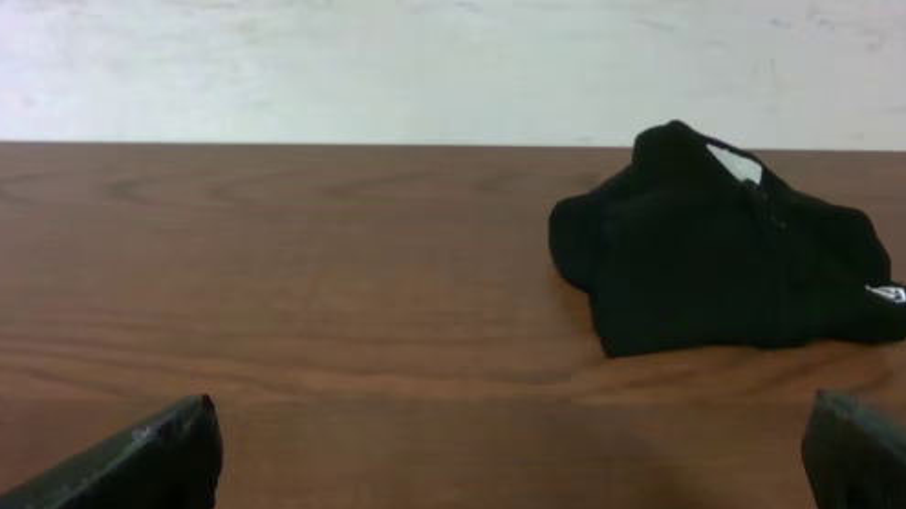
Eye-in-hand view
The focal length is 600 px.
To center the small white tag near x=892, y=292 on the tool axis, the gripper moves 22.3 cm to the right and 10.7 cm down.
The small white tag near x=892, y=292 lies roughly 33.6 cm from the fingertips.
